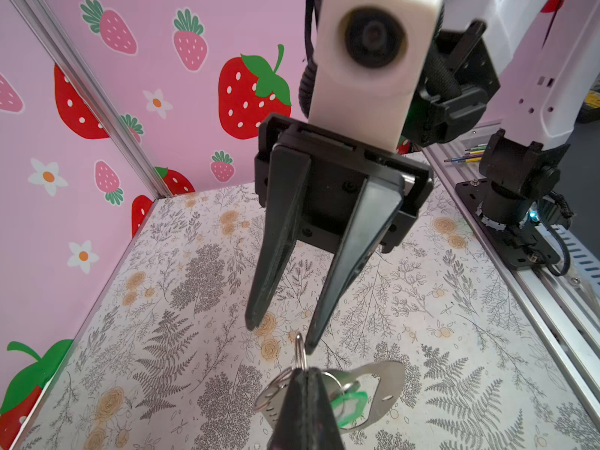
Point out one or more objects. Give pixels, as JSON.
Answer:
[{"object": "keyring", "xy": [300, 353]}]

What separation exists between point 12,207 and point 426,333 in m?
0.669

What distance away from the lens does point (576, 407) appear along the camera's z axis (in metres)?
0.256

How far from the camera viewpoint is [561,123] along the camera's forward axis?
29.6cm

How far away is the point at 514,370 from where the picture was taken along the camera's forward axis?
0.288m

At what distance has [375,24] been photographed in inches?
3.28

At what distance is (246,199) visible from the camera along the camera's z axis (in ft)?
2.068

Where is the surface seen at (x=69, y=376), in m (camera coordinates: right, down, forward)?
(-0.368, 0.226, 0.403)

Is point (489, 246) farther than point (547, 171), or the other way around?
point (489, 246)

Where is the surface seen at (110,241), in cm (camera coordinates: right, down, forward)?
(-43.2, 3.6, 58.8)

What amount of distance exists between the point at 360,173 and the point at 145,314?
48.4cm

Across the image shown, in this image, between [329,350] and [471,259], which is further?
[471,259]

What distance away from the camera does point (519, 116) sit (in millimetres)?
318

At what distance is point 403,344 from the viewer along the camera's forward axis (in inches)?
13.12

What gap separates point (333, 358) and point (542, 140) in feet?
1.224

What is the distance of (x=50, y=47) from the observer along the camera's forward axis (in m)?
0.522

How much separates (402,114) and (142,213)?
0.744 m

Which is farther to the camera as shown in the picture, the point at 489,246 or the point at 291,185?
the point at 489,246
